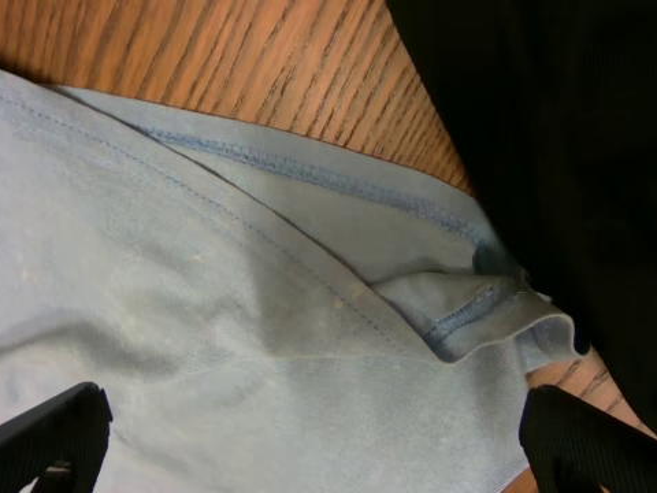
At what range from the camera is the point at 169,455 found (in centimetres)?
20.0

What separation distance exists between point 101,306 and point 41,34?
0.340 ft

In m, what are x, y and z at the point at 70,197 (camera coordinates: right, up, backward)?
(-0.100, 0.019, -0.168)

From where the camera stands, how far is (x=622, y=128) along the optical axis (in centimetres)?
12.6

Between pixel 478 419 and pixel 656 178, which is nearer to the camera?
pixel 656 178

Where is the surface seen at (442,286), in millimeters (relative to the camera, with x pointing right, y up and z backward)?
(38, -13, -149)

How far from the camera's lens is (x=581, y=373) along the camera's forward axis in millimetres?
155

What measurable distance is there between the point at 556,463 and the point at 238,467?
14.9 cm

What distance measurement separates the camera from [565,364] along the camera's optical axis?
0.510ft

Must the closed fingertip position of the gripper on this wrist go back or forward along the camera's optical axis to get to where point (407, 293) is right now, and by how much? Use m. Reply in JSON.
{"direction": "forward", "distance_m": 0.058}

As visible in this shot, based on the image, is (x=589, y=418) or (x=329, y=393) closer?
(x=589, y=418)

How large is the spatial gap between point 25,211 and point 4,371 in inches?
3.31

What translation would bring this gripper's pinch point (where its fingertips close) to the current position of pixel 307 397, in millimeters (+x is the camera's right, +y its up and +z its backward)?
(-5, -26, -82)

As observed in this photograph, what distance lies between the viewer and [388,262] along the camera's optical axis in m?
0.153

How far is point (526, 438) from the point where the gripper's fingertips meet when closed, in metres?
0.046

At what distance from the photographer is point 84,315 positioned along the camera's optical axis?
0.605 ft

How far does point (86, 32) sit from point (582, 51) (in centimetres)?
15.6

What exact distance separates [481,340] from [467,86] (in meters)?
0.080

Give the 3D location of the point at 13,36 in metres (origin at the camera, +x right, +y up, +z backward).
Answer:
(-0.113, 0.075, -0.154)

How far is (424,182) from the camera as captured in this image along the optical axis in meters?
0.143

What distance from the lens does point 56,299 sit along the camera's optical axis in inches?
7.26

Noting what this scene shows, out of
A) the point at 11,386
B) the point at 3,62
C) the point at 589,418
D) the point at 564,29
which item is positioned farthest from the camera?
the point at 11,386

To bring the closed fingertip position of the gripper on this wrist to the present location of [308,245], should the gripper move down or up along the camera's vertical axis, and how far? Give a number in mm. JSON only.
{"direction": "up", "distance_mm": 35}

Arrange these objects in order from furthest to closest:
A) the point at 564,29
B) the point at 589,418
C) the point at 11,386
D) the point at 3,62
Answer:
the point at 11,386 → the point at 3,62 → the point at 564,29 → the point at 589,418

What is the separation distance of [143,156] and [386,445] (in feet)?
0.474

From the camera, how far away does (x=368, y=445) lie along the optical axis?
0.178 m
